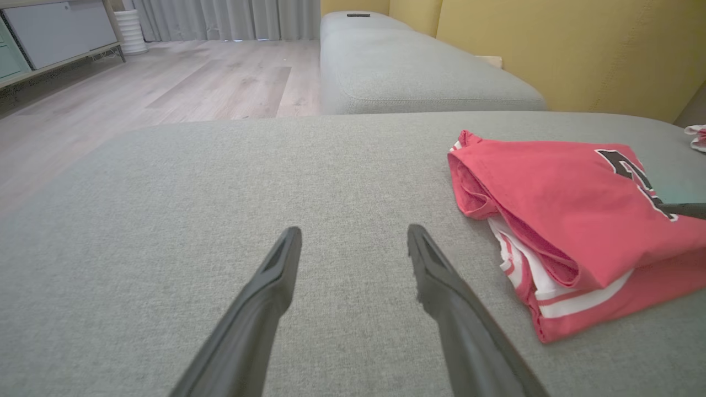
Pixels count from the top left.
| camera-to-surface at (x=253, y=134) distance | 35.5 cm |
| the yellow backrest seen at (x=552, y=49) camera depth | 70.6 cm |
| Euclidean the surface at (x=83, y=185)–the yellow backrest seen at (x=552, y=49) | 102.2 cm |
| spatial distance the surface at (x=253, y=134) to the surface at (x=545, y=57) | 83.5 cm |
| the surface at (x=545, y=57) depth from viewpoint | 73.0 cm |
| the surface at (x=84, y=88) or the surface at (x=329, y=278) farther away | the surface at (x=84, y=88) |
